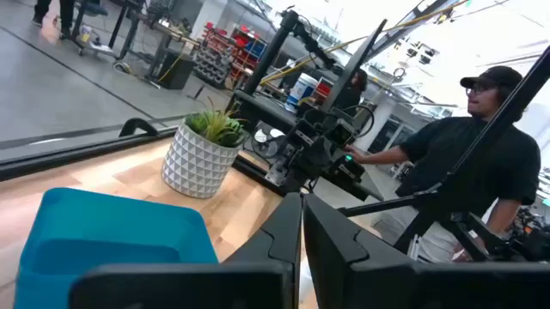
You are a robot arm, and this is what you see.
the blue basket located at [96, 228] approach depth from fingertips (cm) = 22
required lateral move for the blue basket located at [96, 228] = left
